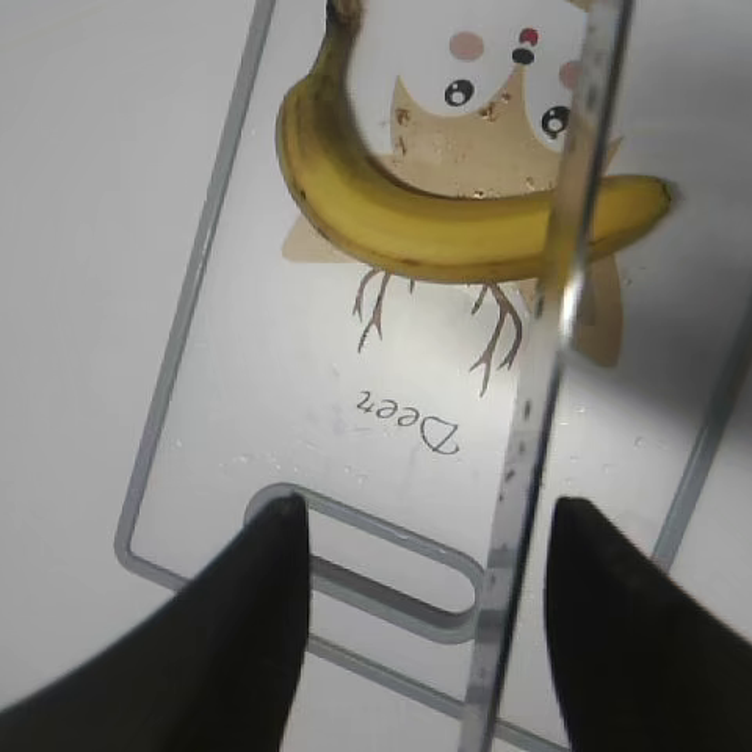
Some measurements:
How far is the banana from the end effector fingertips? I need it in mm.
Approximately 173 millimetres
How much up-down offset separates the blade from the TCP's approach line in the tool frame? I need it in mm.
Down by 191 millimetres
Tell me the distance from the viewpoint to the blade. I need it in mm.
Approximately 329 millimetres
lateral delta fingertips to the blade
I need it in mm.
Right by 24 millimetres
